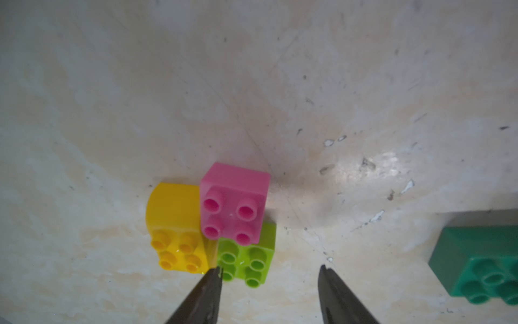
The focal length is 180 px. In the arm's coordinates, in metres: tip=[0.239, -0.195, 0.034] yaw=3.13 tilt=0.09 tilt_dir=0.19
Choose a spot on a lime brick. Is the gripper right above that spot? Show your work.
Lime brick: at (244, 257)
Where the gripper would land: (266, 267)
Gap right in the picture: about -0.012 m
Gap up in the picture: about 0.002 m
Picture right, in the arm's axes = (cos(yaw), sin(yaw)) = (cos(3.13), sin(3.13)) = (-1.000, 0.012)
Picture up, in the arm's axes = (-sin(yaw), cos(yaw)) = (-0.012, -1.000)
Move = gap right * picture right + gap up * picture up = -0.012 * (-1.000, 0.012) + 0.002 * (-0.012, -1.000) = (0.012, -0.002) m
New position = tip + move = (0.239, -0.195) + (0.012, -0.002) = (0.251, -0.197) m
Distance to move = sqrt(0.012^2 + (-0.002)^2) = 0.012 m
Lined up (within 0.02 m)? 0.012 < 0.02, so yes
